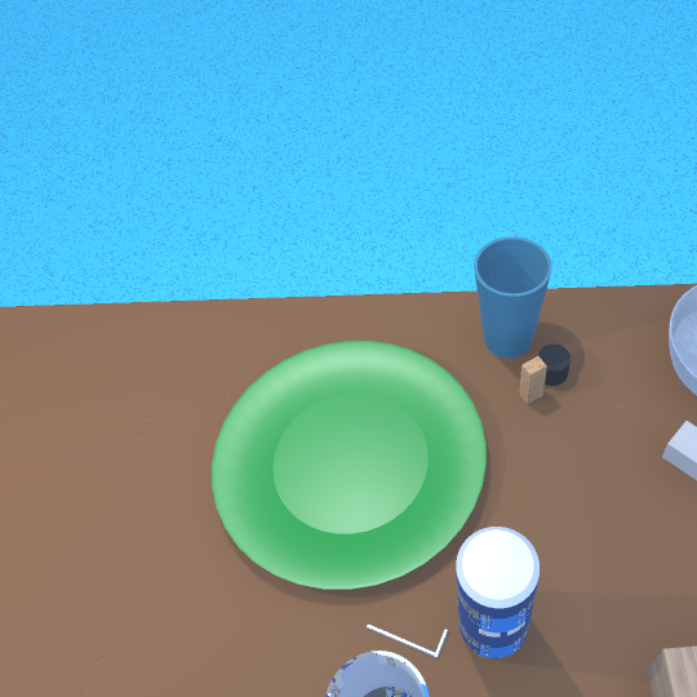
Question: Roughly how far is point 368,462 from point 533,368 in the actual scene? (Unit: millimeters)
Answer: 164

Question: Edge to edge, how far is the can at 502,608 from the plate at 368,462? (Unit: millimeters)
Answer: 39

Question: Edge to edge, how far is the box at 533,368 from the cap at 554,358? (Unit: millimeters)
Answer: 7

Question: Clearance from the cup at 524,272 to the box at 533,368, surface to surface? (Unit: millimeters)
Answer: 30

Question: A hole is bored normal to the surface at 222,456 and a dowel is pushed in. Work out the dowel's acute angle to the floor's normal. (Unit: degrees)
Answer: 12

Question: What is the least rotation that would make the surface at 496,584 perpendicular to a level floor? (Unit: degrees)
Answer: 90

